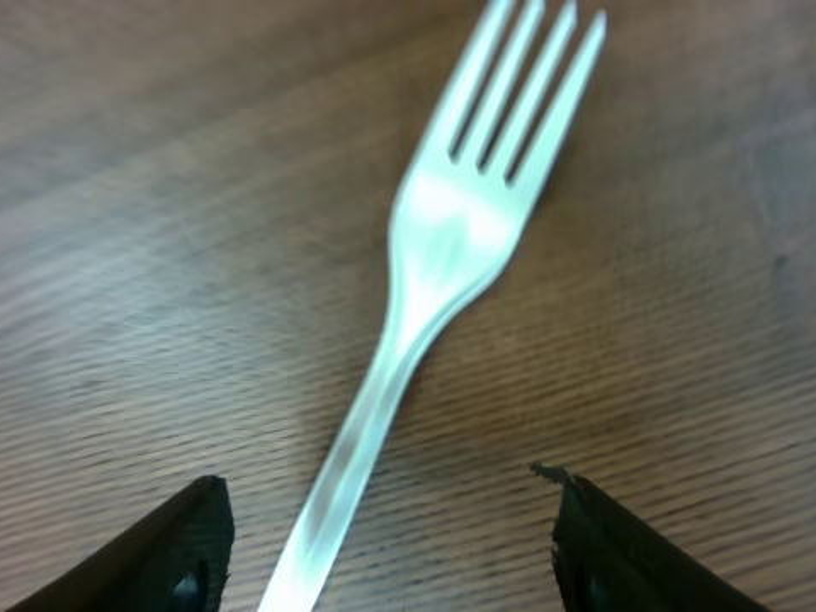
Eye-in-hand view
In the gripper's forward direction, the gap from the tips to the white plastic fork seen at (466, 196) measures four centimetres.
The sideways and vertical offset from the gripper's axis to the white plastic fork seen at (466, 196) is two centimetres to the right and four centimetres up.
